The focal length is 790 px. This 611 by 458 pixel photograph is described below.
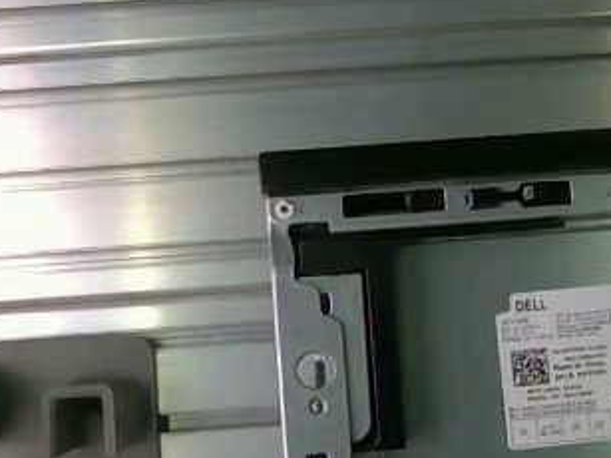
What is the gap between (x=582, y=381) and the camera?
0.212 m

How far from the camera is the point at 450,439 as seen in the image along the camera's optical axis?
8.26 inches

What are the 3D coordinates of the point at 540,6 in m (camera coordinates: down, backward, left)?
(-0.108, -0.390, -0.115)

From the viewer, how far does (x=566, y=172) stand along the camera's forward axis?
208mm

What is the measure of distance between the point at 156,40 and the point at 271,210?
208 mm

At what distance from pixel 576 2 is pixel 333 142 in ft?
0.453

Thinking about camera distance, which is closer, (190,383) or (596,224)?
(596,224)

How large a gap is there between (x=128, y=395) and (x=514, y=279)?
0.652ft

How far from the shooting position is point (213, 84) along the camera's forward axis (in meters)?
0.385

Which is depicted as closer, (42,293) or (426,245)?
(426,245)

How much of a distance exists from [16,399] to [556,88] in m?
0.296

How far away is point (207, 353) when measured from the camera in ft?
1.214

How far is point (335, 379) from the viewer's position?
0.198 meters

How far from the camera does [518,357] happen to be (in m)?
0.212

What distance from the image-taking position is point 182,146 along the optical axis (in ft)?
1.251

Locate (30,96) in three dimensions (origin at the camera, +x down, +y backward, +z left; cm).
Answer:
(-6.3, -38.4, 13.1)

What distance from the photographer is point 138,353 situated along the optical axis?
1.201 ft

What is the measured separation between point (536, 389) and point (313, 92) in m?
0.213

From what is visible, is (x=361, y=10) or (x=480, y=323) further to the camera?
(x=361, y=10)

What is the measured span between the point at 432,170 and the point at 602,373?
0.240 feet

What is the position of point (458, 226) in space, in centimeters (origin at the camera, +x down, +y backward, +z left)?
(-0.1, -20.9, -4.1)
